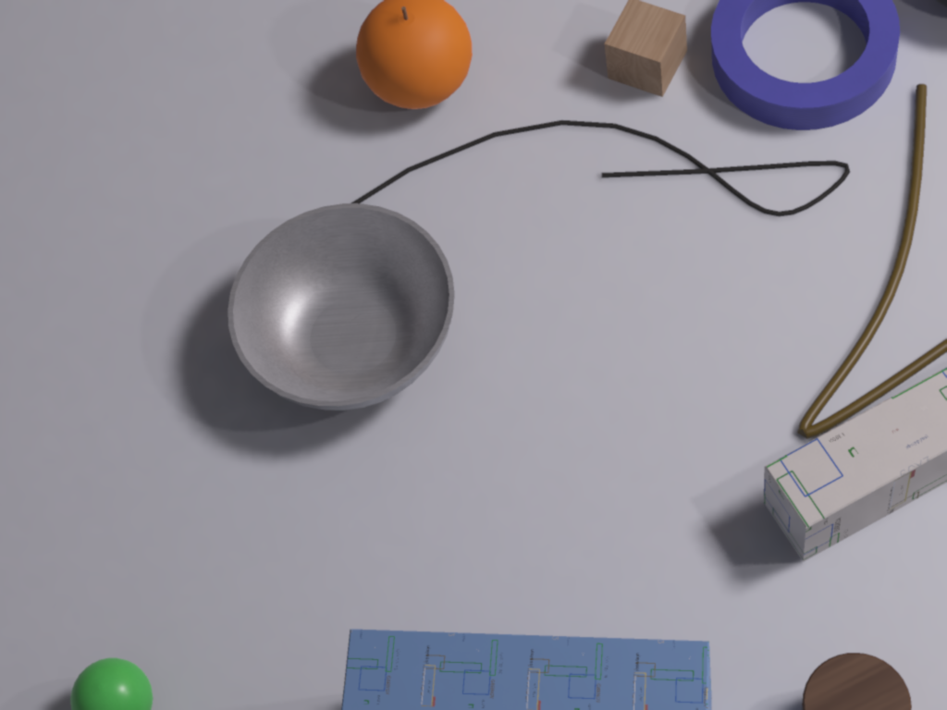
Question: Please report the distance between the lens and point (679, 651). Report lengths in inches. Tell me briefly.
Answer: Close to 37.0in.

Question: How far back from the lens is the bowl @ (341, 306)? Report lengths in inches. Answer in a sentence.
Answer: The camera is 45.5in from the bowl @ (341, 306).

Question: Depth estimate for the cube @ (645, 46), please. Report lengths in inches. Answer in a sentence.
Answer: I'd say 46.1in.

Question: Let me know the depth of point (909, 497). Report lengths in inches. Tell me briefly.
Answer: Maybe 41.5in.

